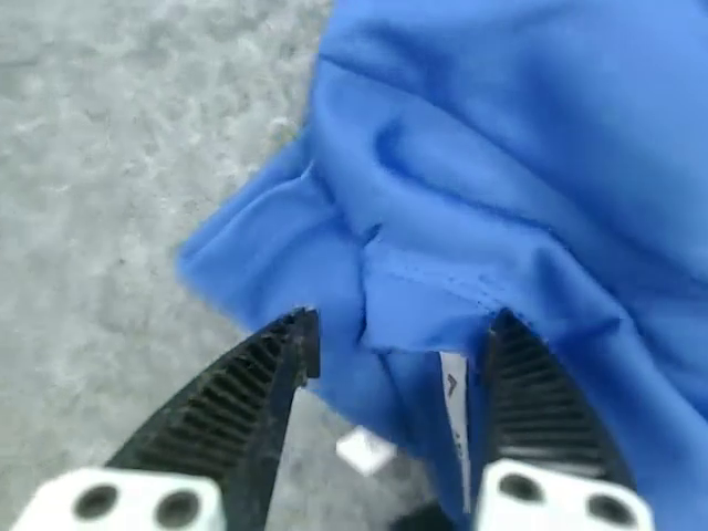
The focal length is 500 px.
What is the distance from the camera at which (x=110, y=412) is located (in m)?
0.155

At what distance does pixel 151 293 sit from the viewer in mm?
143

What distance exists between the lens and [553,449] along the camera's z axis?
0.273 feet

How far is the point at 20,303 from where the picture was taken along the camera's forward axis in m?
0.142

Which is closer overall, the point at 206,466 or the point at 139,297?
the point at 206,466

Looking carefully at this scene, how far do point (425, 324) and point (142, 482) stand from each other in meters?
0.078

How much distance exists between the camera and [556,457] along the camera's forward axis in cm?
8.2

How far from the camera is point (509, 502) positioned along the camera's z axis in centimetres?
7.1

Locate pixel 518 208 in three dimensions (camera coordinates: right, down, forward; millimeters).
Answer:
(43, -13, 128)

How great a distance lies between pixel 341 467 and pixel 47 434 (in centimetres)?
9.3

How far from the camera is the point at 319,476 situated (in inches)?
6.42

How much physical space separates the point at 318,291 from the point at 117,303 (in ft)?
0.187

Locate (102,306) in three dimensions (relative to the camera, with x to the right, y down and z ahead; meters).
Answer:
(-0.070, 0.013, 0.144)

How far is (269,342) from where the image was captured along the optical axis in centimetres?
11.7

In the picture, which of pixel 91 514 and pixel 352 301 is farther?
pixel 352 301

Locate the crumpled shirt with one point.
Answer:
(498, 167)

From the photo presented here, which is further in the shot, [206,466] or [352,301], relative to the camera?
[352,301]
